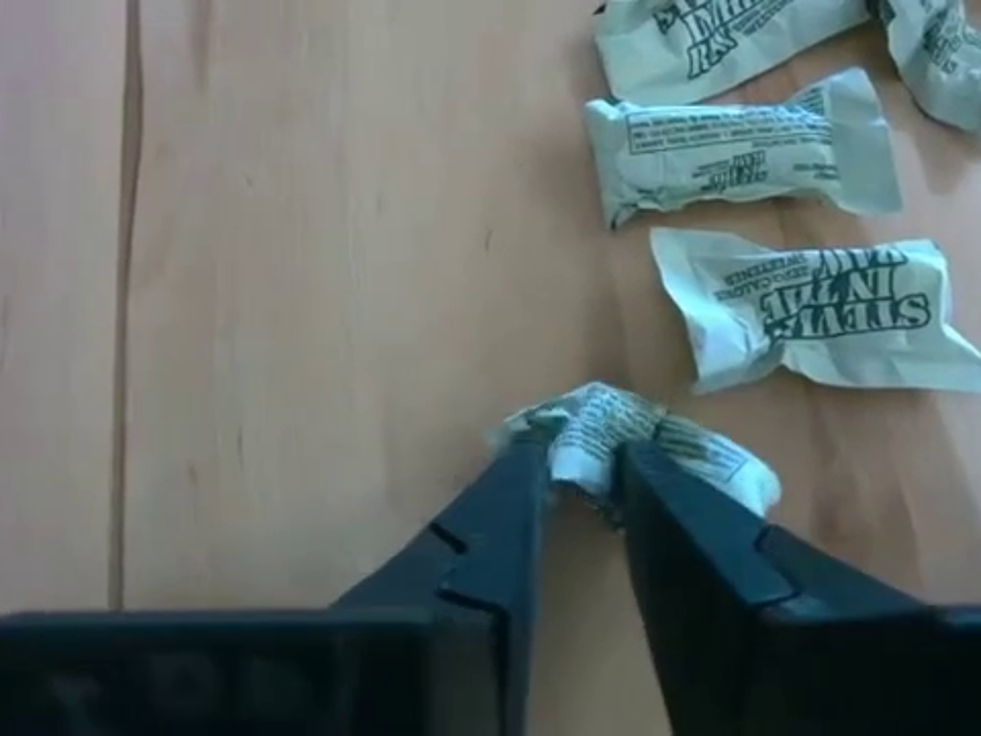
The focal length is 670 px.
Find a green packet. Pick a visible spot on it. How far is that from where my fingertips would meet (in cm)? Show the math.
Where the fingertips would meet: pixel (595, 478), depth ~ 10.9 cm
Green packet: pixel (828, 313), depth ~ 11.4 cm
Forward = object depth - fingertip depth = 11.4 - 10.9 = 0.5 cm
Right of the fingertips ~ 4.1 cm
Down from the fingertips ~ -2.7 cm
Distance = sqrt(forward**2 + right**2 + down**2) = sqrt(0.5**2 + 4.1**2 + (-2.7)**2) = 4.9 cm
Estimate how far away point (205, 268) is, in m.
0.117
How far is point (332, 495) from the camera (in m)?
0.107
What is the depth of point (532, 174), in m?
0.126
